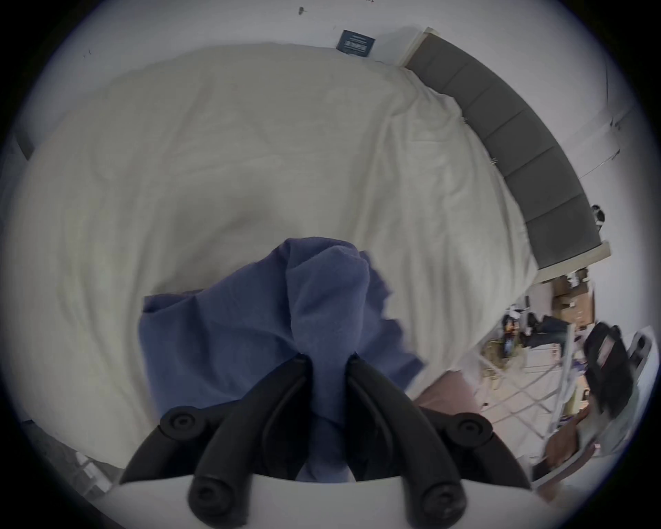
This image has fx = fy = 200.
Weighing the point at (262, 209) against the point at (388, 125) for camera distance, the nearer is the point at (262, 209).
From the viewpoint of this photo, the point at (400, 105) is 0.365 m away.
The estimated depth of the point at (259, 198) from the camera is 0.199 m.
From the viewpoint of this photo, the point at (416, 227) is 0.266 m away.
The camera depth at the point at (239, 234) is 0.183 m.
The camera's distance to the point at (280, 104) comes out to 0.249 m.
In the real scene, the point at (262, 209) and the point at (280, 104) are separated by 0.216 m, point to point.
